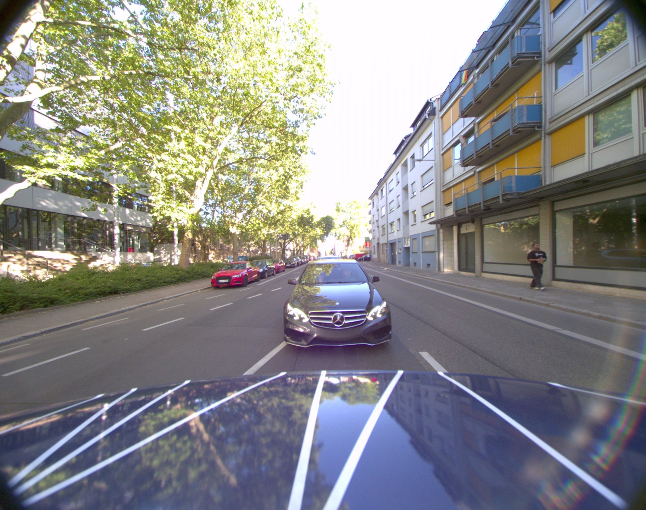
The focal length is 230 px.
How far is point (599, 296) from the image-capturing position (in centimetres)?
732

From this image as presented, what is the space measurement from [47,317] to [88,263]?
11540mm

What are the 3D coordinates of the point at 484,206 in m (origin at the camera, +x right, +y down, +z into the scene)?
(7.40, -2.36, 10.46)

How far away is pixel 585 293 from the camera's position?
7704 mm

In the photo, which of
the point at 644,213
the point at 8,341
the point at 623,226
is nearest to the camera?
the point at 8,341

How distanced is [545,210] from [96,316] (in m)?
16.3

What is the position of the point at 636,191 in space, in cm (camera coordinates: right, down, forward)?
(883, -186, 642)

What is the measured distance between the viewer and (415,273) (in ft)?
59.3

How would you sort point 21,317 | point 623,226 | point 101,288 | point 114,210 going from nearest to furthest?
point 21,317
point 101,288
point 623,226
point 114,210

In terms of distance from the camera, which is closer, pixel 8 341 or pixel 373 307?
pixel 373 307

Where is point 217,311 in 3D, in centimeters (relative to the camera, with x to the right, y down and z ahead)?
(-348, 175, 740)

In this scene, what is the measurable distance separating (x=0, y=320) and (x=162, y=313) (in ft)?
11.9

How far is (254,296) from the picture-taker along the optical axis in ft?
32.9

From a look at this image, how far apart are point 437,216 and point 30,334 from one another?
66.2ft

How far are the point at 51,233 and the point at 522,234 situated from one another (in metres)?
33.1

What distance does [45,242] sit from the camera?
18302mm

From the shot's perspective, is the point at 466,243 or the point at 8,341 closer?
the point at 8,341

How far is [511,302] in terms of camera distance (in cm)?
784

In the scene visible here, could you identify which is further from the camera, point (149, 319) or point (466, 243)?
point (466, 243)

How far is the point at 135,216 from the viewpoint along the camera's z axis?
25.5 m

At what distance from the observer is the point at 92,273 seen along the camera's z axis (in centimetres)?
975

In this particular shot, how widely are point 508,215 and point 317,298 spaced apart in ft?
38.1

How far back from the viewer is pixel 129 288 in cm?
1018
